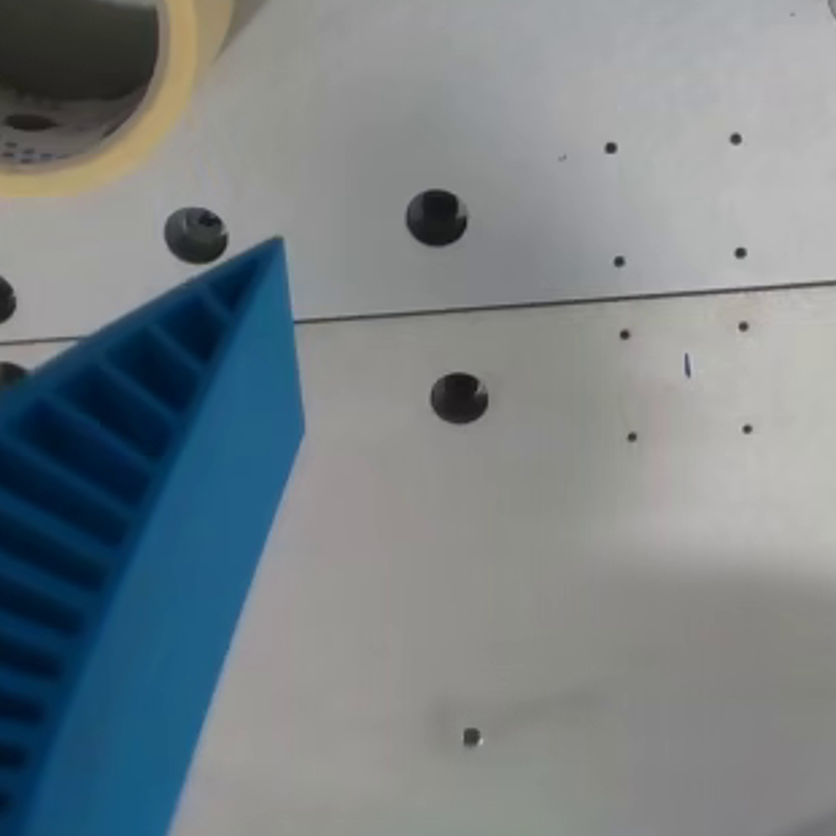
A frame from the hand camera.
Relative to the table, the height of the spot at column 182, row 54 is 4.9 cm.
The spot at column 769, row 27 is 0.0 cm above the table.
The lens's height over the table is 44.0 cm.
